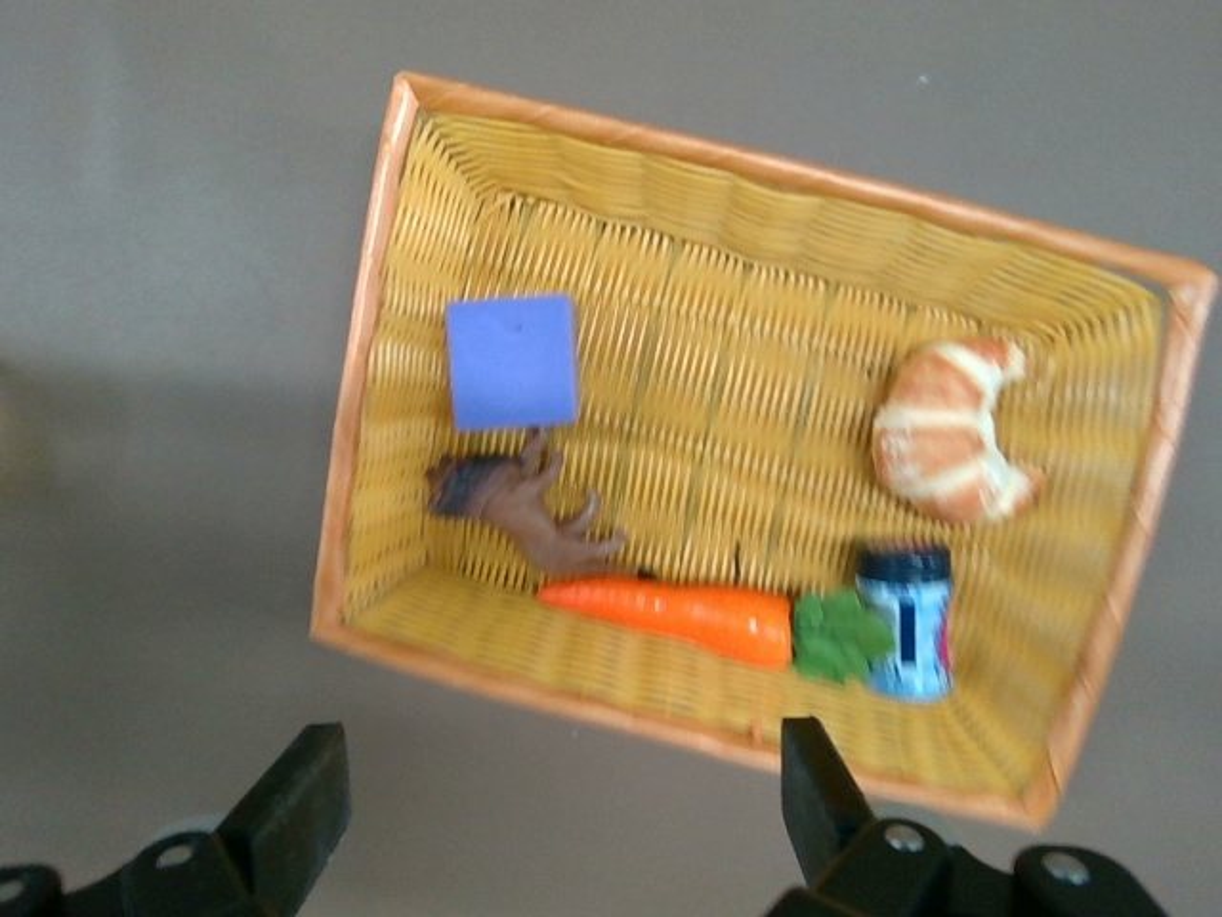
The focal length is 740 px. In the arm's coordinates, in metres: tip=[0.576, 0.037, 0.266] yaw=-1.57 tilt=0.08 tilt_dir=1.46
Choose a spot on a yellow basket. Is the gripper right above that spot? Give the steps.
Yellow basket: at (753, 291)
Where the gripper would land: (630, 517)
Gap right in the picture ≈ 0.068 m
Gap up in the picture ≈ 0.125 m
Picture right, in the arm's axes = (cos(yaw), sin(yaw)) = (cos(-1.57), sin(-1.57)) = (0.001, -1.000)
Picture up, in the arm's axes = (-sin(yaw), cos(yaw)) = (1.000, 0.001)
Move = gap right × picture right + gap up × picture up = 0.068 × (0.001, -1.000) + 0.125 × (1.000, 0.001) = (0.125, -0.068) m
New position = tip + move = (0.576, 0.037) + (0.125, -0.068) = (0.701, -0.031) m
Length of the move = √(0.125² + (-0.068)²) = 0.142 m
Lined up (within 0.02 m)? 0.142 ≥ 0.02, so no
